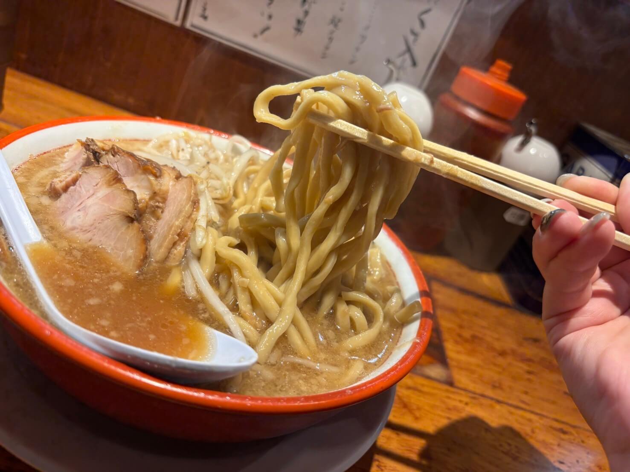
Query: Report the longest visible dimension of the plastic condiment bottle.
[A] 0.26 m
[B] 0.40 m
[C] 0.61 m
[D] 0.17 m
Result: D
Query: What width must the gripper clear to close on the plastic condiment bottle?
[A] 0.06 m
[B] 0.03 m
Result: A
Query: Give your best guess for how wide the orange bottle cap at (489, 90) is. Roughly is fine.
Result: 0.05 m
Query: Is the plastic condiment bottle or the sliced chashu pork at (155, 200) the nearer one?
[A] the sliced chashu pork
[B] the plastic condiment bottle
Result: A
